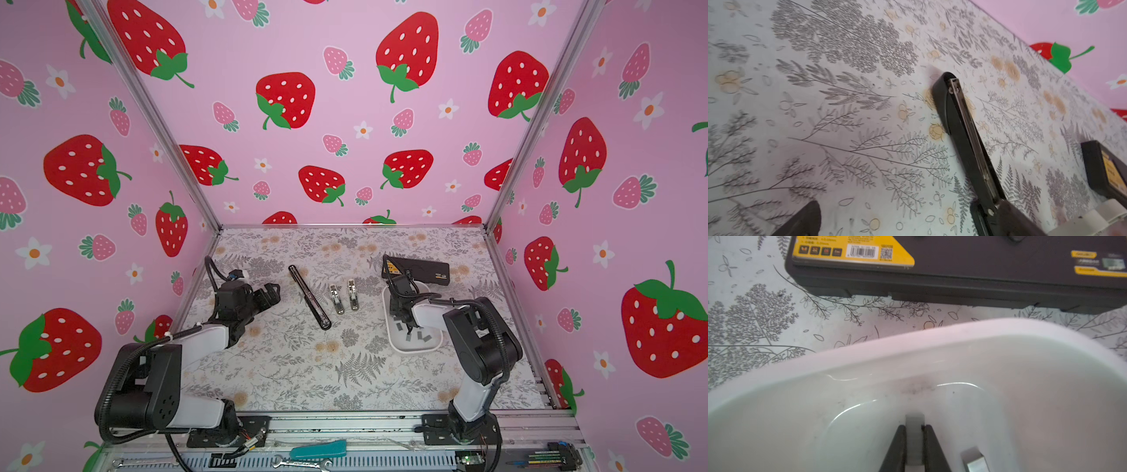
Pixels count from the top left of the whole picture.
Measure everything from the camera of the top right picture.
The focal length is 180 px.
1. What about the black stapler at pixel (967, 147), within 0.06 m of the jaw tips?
no
